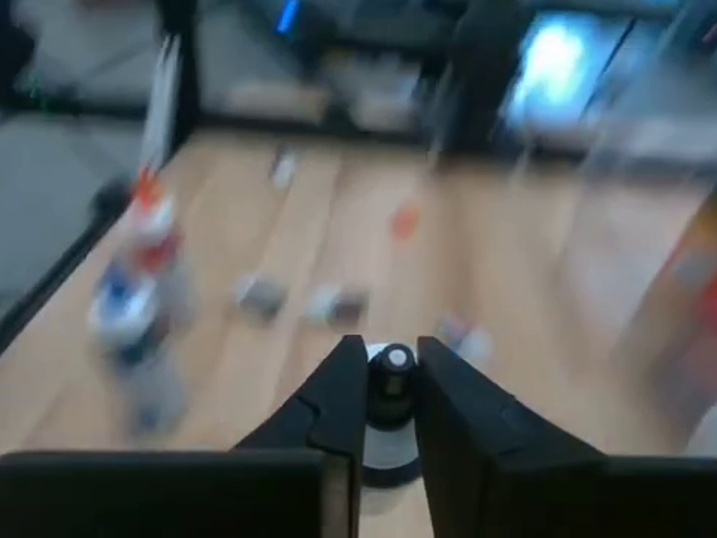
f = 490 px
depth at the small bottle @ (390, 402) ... 9.3 centimeters
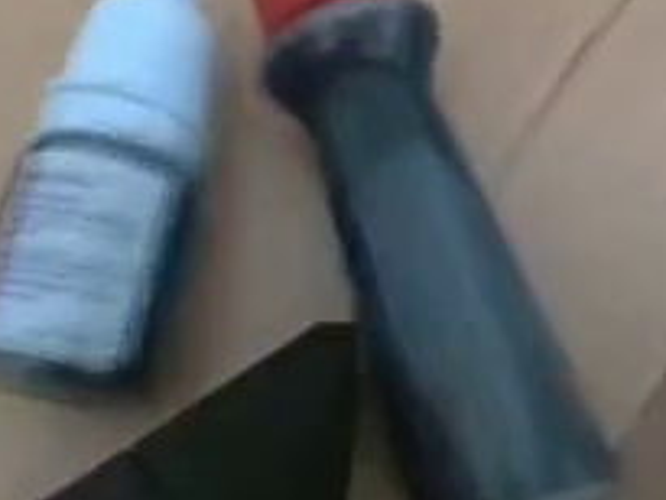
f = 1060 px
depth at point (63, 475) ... 11.4 centimeters
